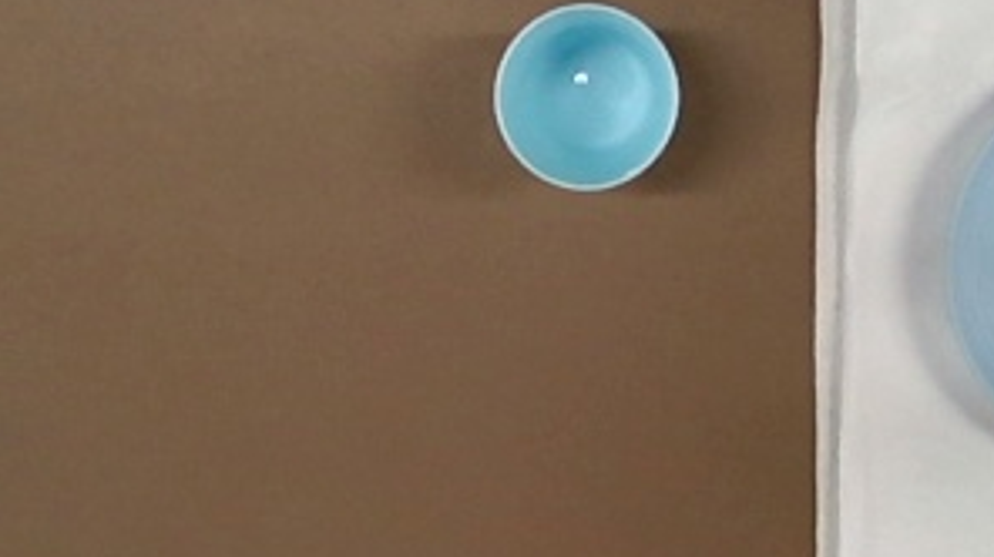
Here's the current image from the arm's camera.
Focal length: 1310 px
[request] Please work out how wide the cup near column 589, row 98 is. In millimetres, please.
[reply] 83 mm
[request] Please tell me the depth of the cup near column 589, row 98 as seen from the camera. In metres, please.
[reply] 0.612 m
